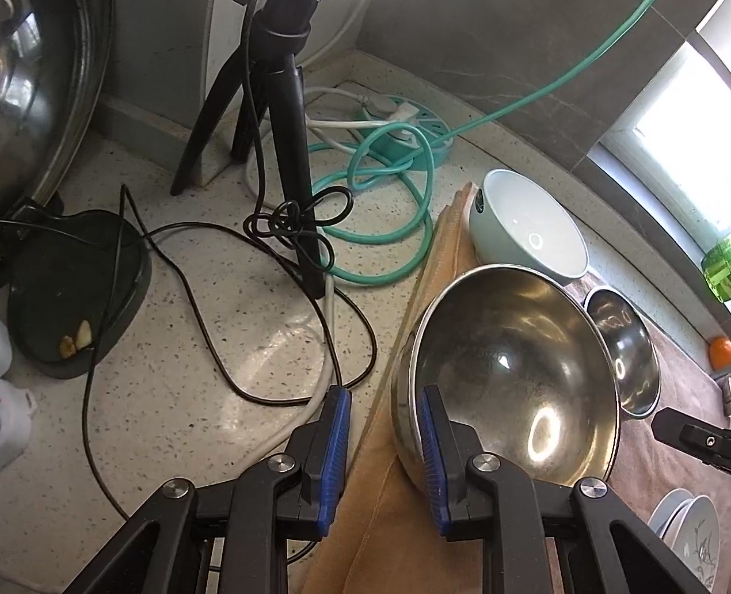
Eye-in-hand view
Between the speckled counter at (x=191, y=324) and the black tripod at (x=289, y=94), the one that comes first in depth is the black tripod.
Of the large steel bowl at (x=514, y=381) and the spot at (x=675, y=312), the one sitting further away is the spot at (x=675, y=312).
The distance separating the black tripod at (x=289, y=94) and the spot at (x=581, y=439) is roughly 10.1 inches.
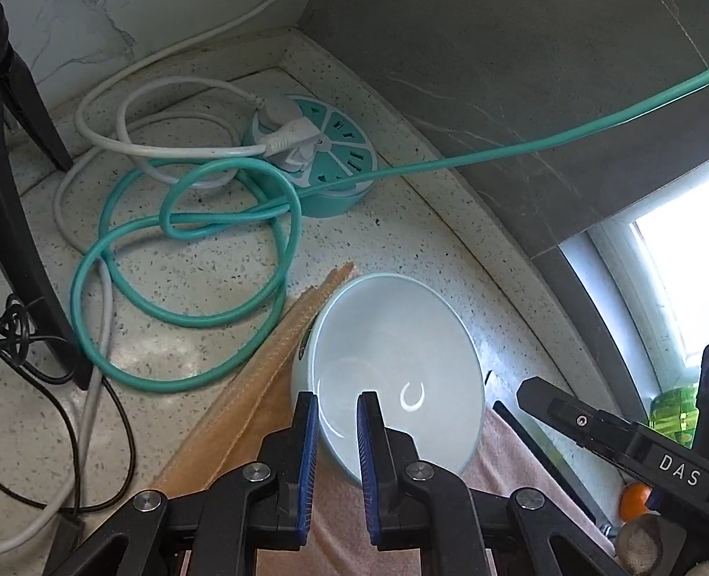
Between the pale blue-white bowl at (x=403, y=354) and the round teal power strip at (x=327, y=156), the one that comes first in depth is the pale blue-white bowl.
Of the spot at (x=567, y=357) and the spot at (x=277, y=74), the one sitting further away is the spot at (x=567, y=357).
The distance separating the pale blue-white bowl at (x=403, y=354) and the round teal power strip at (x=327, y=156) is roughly 6.8 inches.
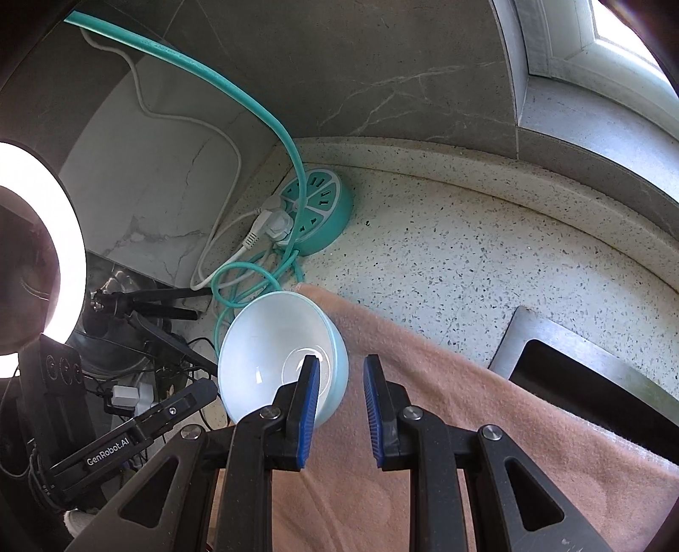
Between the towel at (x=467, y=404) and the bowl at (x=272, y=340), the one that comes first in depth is the towel.
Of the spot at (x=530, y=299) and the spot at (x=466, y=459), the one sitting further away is the spot at (x=530, y=299).
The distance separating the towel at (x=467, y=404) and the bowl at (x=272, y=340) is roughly 6.2 inches.
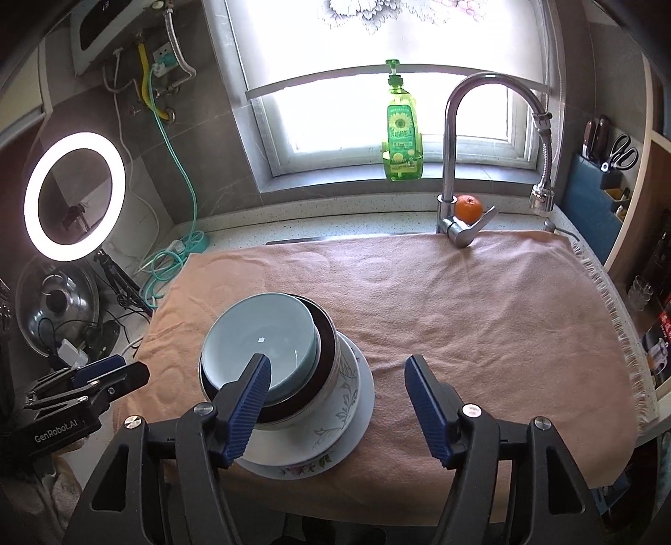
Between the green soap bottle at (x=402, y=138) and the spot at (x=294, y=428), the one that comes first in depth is the spot at (x=294, y=428).
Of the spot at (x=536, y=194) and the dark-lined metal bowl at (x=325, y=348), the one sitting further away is the spot at (x=536, y=194).
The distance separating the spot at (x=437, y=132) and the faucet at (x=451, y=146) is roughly 13.2 inches.
